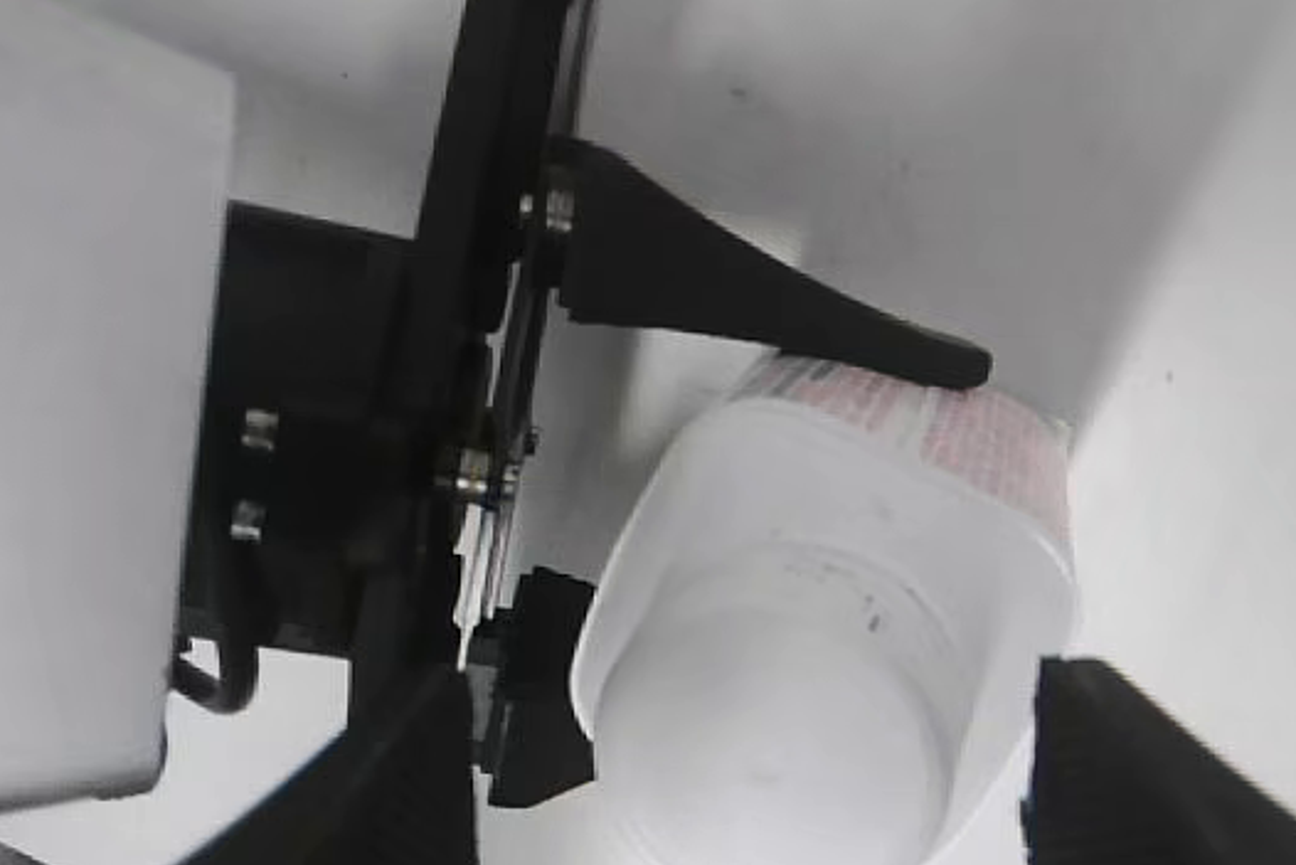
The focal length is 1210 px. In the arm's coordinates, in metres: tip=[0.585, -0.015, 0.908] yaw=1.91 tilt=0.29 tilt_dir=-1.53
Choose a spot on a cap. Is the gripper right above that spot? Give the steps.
Cap: pixel (774, 755)
Spot straight below the gripper: (755, 753)
Error right in the picture ~ 0.001 m
Error up in the picture ~ 0.001 m
Picture right, in the arm's axes = (cos(yaw), sin(yaw)) = (cos(1.91), sin(1.91)) = (-0.333, 0.943)
Picture up, in the arm's axes = (-sin(yaw), cos(yaw)) = (-0.943, -0.333)
Move = error right * picture right + error up * picture up = 0.001 * (-0.333, 0.943) + 0.001 * (-0.943, -0.333) = (-0.001, 0.001) m
Target = tip + move = (0.585, -0.015) + (-0.001, 0.001) = (0.584, -0.014) m
Length of the move = sqrt((-0.001)**2 + 0.001**2) = 0.001 m
Lined up (within 0.02 m)? 0.001 < 0.02, so yes
